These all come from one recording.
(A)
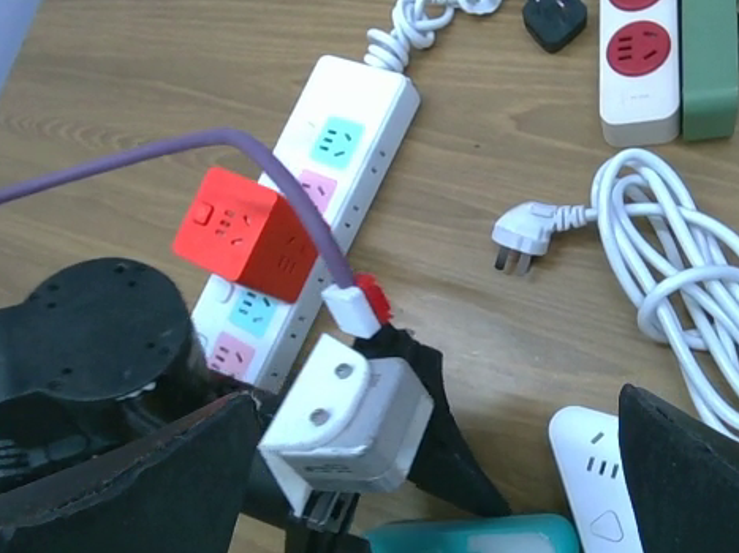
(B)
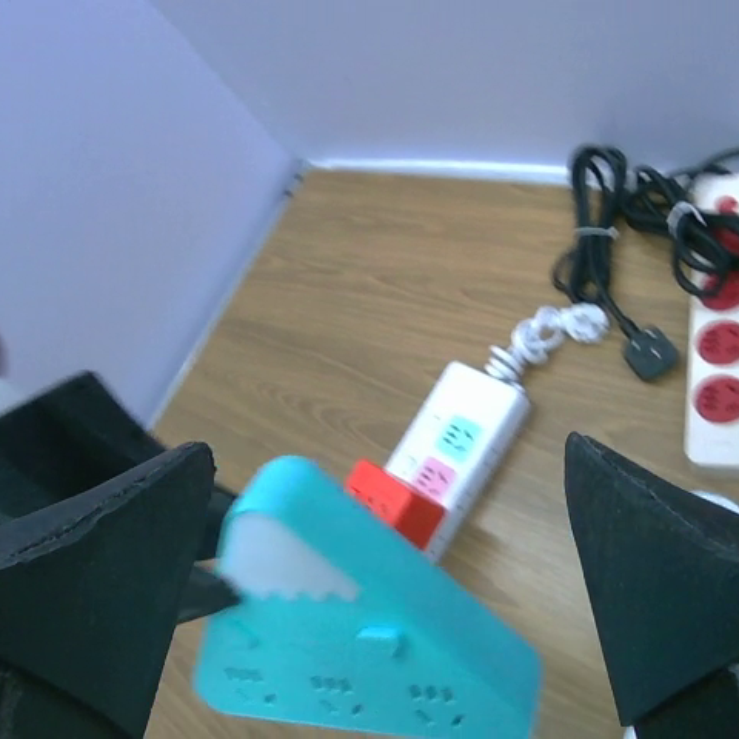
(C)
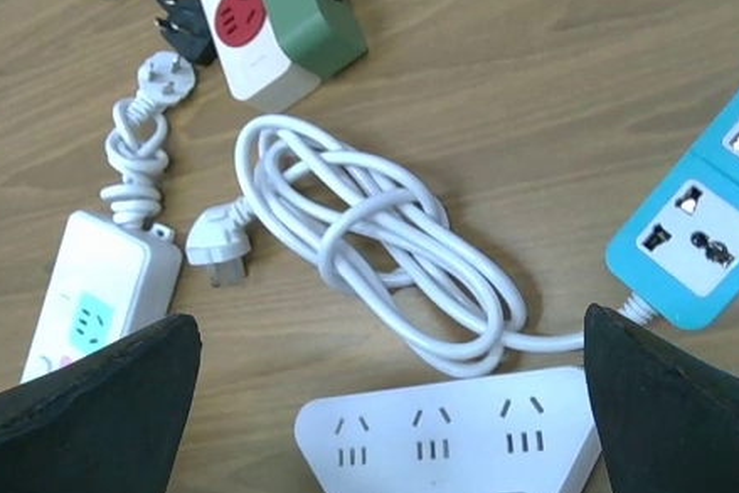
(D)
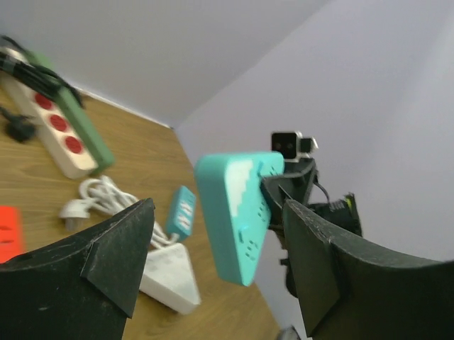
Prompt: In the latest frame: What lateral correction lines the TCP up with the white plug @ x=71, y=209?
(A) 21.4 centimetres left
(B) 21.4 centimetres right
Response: (A) 21.4 centimetres left

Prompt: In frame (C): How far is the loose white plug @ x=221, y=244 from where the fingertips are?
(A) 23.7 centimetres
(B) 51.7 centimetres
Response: (A) 23.7 centimetres

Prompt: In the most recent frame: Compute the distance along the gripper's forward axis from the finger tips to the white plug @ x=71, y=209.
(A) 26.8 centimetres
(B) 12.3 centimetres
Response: (B) 12.3 centimetres

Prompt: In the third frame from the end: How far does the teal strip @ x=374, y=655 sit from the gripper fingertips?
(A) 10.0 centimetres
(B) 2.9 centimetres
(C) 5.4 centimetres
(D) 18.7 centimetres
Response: (A) 10.0 centimetres

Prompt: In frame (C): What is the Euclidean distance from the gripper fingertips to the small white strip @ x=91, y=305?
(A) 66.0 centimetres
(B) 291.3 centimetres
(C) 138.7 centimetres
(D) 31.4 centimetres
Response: (D) 31.4 centimetres

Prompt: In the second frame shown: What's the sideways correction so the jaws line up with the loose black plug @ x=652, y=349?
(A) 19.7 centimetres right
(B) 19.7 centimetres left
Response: (A) 19.7 centimetres right

